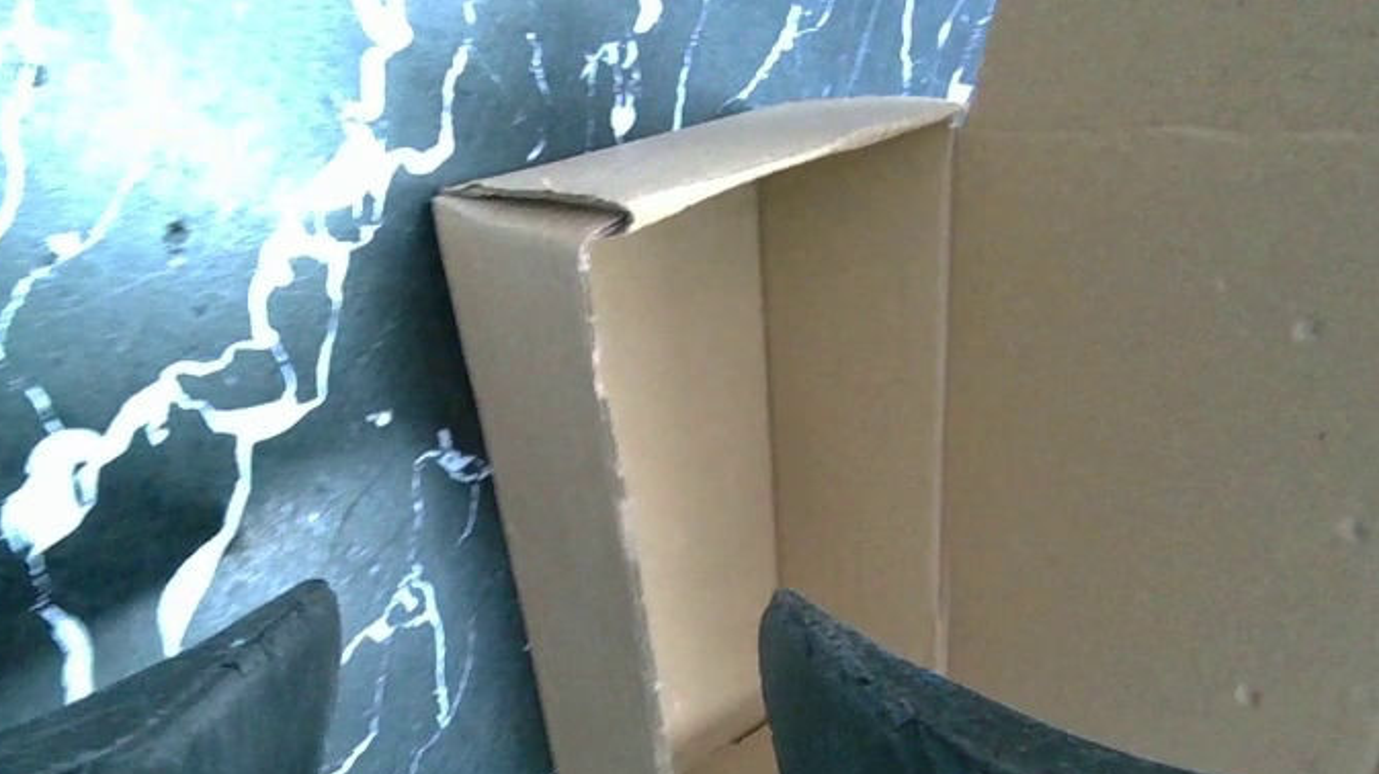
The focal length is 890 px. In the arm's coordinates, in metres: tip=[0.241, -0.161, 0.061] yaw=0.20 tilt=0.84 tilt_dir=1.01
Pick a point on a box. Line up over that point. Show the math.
Box: at (988, 377)
Going straight down, the gripper lands at: (414, 530)
Gap right in the picture ~ 0.099 m
Gap up in the picture ~ 0.031 m
Picture right, in the arm's axes = (cos(yaw), sin(yaw)) = (cos(0.20), sin(0.20)) = (0.980, 0.199)
Picture up, in the arm's axes = (-sin(yaw), cos(yaw)) = (-0.199, 0.980)
Move = gap right * picture right + gap up * picture up = 0.099 * (0.980, 0.199) + 0.031 * (-0.199, 0.980) = (0.091, 0.050) m
Target = tip + move = (0.241, -0.161) + (0.091, 0.050) = (0.332, -0.111) m
Length of the move = sqrt(0.091**2 + 0.050**2) = 0.104 m
Lined up before moving (within 0.02 m)? 0.104 >= 0.02, so no
